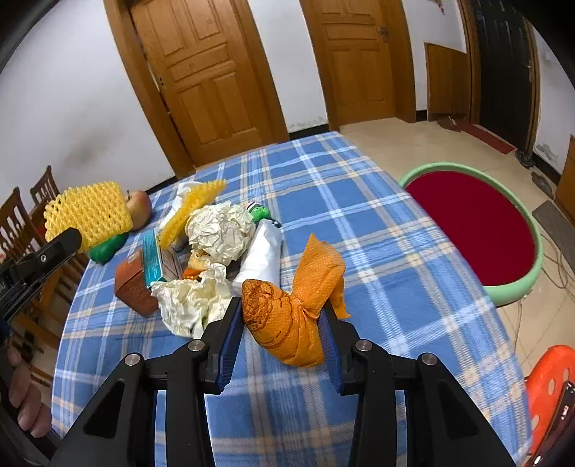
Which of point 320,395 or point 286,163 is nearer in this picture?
point 320,395

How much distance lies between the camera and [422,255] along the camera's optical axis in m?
0.172

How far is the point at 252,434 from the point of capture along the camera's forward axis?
0.357 feet

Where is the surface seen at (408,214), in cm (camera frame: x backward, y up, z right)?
(-20.8, 3.3, 13.3)

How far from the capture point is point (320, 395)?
0.121m

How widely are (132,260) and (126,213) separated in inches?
2.66

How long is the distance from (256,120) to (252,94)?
241mm

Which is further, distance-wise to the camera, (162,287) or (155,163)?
(155,163)

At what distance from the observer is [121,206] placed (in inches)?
5.55

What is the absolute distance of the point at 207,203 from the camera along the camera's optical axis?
0.204 m

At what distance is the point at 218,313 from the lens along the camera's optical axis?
0.154 m

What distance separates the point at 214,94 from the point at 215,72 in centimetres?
19.9

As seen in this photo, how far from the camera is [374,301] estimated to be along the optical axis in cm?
15.8

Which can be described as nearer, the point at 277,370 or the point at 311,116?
the point at 277,370

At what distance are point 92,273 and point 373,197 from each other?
18.05 inches

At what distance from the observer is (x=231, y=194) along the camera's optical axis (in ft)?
1.030

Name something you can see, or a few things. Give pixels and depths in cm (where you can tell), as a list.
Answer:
- green-rimmed red basin (474, 226)
- crumpled orange cloth (291, 309): 10.6 cm
- green cap (260, 212): 23.4 cm
- orange stool (550, 381)

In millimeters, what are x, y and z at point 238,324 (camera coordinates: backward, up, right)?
(-100, -37, -21)
